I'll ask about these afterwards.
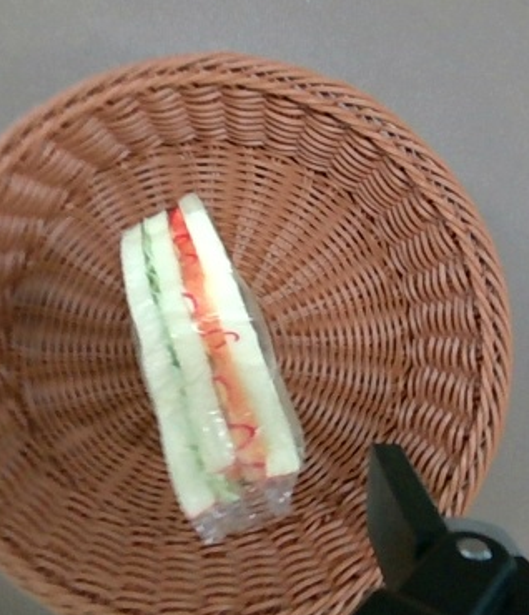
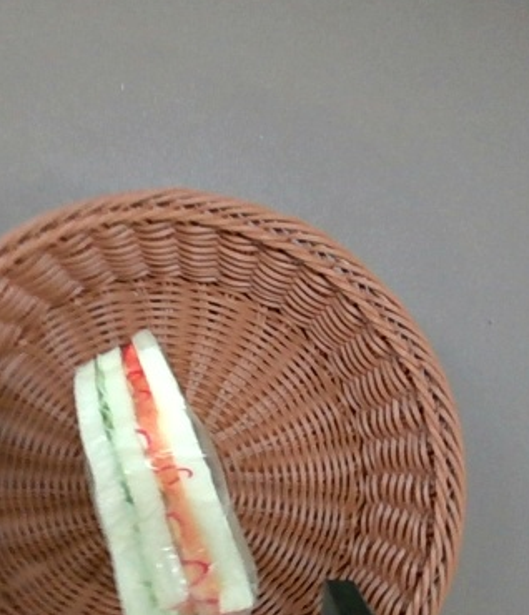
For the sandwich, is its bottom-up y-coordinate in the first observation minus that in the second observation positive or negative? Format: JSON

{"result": "positive"}

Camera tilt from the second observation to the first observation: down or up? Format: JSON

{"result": "down"}

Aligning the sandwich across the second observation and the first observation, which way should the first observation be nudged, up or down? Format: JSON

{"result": "down"}

